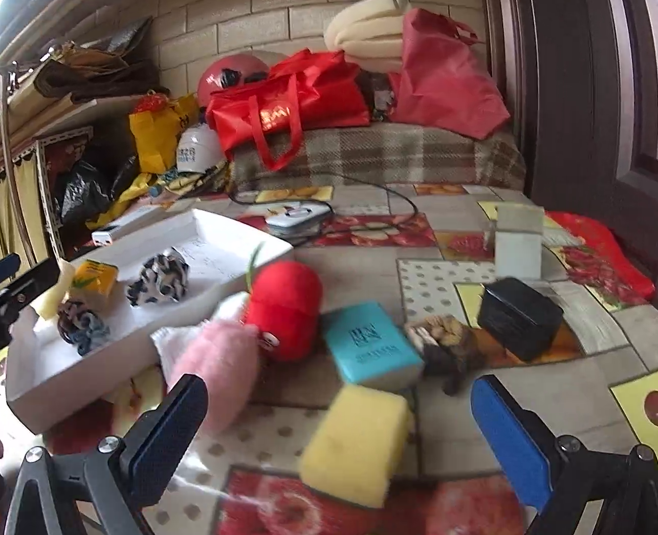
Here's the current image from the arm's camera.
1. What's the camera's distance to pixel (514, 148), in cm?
The depth is 59.1 cm.
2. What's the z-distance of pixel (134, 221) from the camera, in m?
Approximately 0.484 m.
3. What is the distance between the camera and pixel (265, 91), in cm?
It's 67.9 cm away.
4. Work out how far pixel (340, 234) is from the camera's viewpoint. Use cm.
That's 42.3 cm.
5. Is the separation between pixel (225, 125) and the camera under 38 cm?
No
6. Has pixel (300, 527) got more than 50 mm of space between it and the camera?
Yes
